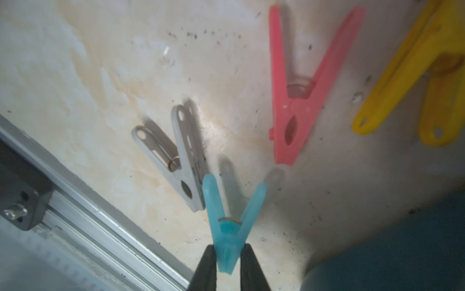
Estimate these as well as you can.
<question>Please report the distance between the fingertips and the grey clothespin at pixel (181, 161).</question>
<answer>Estimated at 53 mm.</answer>
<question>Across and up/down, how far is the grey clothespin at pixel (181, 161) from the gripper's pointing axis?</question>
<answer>It's 27 mm to the left and 45 mm up.</answer>
